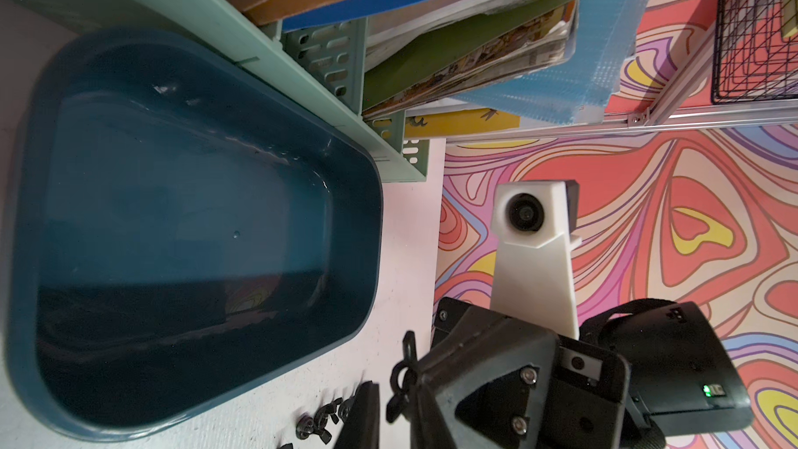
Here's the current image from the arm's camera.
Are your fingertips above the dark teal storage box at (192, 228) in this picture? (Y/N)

N

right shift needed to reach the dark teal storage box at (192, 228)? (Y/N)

N

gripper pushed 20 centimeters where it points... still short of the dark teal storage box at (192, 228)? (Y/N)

N

